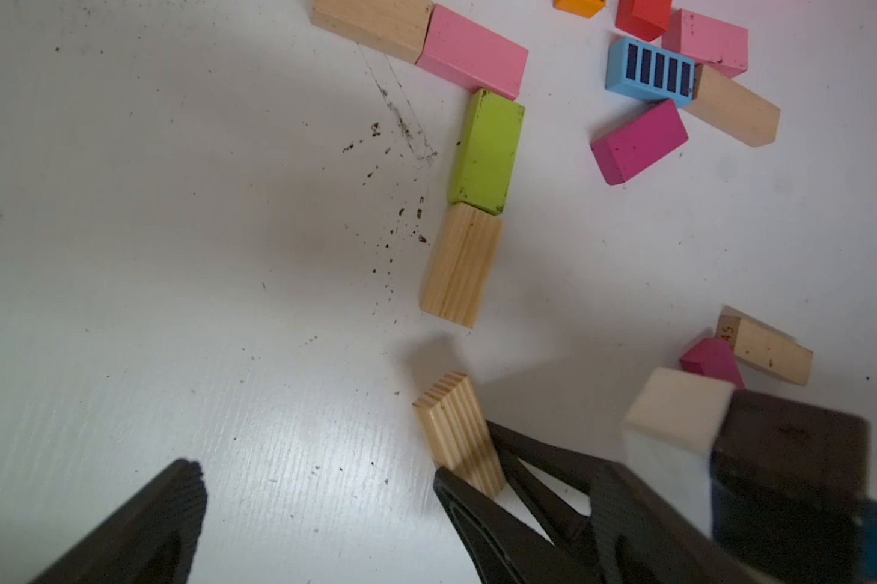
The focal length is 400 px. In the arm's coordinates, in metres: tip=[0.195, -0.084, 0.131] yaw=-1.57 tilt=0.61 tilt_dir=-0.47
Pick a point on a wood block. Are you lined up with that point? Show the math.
Wood block: at (462, 265)
Where the gripper would land if lowered straight down: (331, 373)
Gap right in the image ≈ 0.067 m
Gap up in the image ≈ 0.052 m
Image right, in the arm's axes = (cos(yaw), sin(yaw)) = (cos(-1.57), sin(-1.57)) = (0.001, -1.000)
Image up, in the arm's axes = (-sin(yaw), cos(yaw)) = (1.000, 0.001)
Move = gap right * image right + gap up * image up = 0.067 * (0.001, -1.000) + 0.052 * (1.000, 0.001) = (0.052, -0.067) m
Target = tip + move = (0.195, -0.084) + (0.052, -0.067) = (0.247, -0.151) m
Distance to move = sqrt(0.052^2 + (-0.067)^2) = 0.085 m
Lined up (within 0.02 m)? 0.085 >= 0.02, so no
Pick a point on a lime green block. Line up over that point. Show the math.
Lime green block: at (487, 149)
Where the gripper would land if lowered straight down: (331, 373)
Gap right in the image ≈ 0.081 m
Gap up in the image ≈ 0.111 m
Image right, in the arm's axes = (cos(yaw), sin(yaw)) = (cos(-1.57), sin(-1.57)) = (0.001, -1.000)
Image up, in the arm's axes = (-sin(yaw), cos(yaw)) = (1.000, 0.001)
Move = gap right * image right + gap up * image up = 0.081 * (0.001, -1.000) + 0.111 * (1.000, 0.001) = (0.111, -0.081) m
Target = tip + move = (0.195, -0.084) + (0.111, -0.081) = (0.306, -0.165) m
Distance to move = sqrt(0.111^2 + (-0.081)^2) = 0.137 m
Lined up to begin with (within 0.02 m)? 0.137 >= 0.02, so no
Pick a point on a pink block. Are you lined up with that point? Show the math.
Pink block: at (472, 50)
Where the gripper would land if lowered straight down: (331, 373)
Gap right in the image ≈ 0.073 m
Gap up in the image ≈ 0.163 m
Image right, in the arm's axes = (cos(yaw), sin(yaw)) = (cos(-1.57), sin(-1.57)) = (0.001, -1.000)
Image up, in the arm's axes = (-sin(yaw), cos(yaw)) = (1.000, 0.001)
Move = gap right * image right + gap up * image up = 0.073 * (0.001, -1.000) + 0.163 * (1.000, 0.001) = (0.163, -0.073) m
Target = tip + move = (0.195, -0.084) + (0.163, -0.073) = (0.358, -0.157) m
Distance to move = sqrt(0.163^2 + (-0.073)^2) = 0.179 m
Lined up (within 0.02 m)? 0.179 >= 0.02, so no
